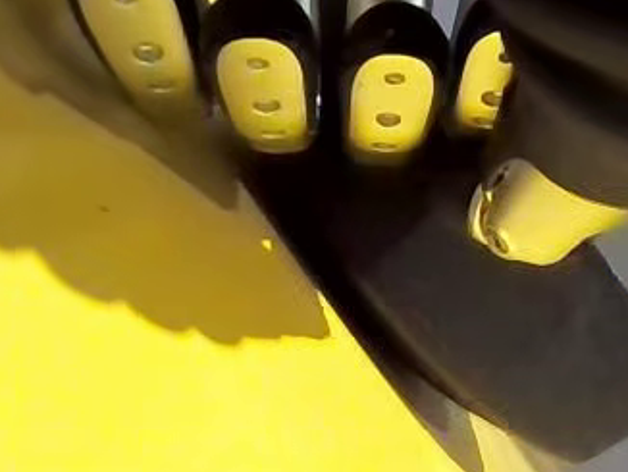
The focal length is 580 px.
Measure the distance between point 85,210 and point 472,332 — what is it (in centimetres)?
7.2

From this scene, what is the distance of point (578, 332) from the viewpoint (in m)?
0.110

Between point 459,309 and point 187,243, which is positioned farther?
point 459,309

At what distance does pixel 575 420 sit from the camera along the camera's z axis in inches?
4.73

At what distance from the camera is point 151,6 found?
0.261ft

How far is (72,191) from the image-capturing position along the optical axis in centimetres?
7.5

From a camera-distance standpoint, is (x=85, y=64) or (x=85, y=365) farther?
(x=85, y=64)

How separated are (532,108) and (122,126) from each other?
0.060 metres

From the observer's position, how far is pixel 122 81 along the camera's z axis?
3.65 inches

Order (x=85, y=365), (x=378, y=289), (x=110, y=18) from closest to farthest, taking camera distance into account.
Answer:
(x=85, y=365), (x=110, y=18), (x=378, y=289)

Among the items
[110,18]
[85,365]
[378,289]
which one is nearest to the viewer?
[85,365]

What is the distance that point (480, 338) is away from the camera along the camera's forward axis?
111mm

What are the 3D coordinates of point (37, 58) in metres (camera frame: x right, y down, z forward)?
(-0.038, -0.025, 0.086)

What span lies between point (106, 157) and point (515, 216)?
0.197ft

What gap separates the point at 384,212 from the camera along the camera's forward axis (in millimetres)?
104

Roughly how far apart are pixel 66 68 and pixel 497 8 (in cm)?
6.3

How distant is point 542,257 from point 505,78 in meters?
0.032

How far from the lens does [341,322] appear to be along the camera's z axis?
10.3cm

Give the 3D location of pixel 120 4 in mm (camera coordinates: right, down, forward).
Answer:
(-26, -31, 79)

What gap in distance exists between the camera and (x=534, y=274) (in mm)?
104

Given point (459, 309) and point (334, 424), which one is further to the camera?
point (459, 309)

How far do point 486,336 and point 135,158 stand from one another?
7.0 cm

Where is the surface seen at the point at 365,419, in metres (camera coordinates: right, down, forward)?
(0.008, 0.027, 0.090)
